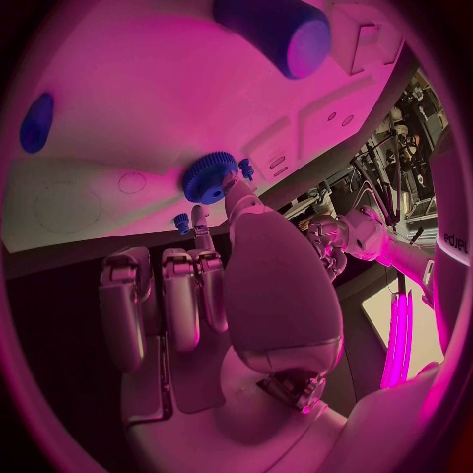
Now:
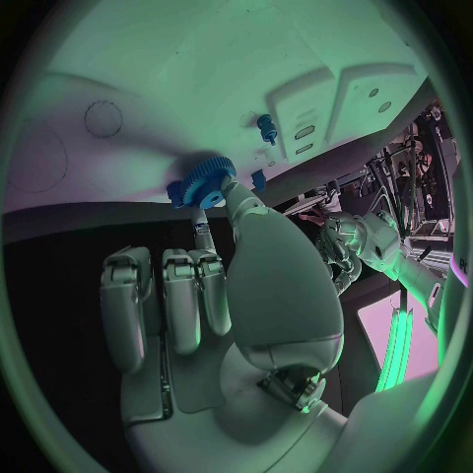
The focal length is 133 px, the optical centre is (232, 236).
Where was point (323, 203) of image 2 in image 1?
[316, 204]
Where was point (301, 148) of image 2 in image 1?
[277, 172]
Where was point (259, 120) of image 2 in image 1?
[240, 163]
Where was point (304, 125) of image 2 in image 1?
[276, 158]
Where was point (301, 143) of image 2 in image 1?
[276, 169]
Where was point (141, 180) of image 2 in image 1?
[156, 216]
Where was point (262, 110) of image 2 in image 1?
[241, 157]
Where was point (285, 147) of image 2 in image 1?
[263, 175]
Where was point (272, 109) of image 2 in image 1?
[248, 156]
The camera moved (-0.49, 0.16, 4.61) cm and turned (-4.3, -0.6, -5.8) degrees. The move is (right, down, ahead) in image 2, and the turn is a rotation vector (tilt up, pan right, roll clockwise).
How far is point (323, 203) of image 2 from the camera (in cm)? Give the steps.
Match in image 1: (316, 204)
Lens distortion: too large to triangulate
Depth: about 136.4 cm
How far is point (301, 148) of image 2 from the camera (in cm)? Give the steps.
Match in image 1: (277, 172)
Lens distortion: too large to triangulate
Depth: about 14.5 cm
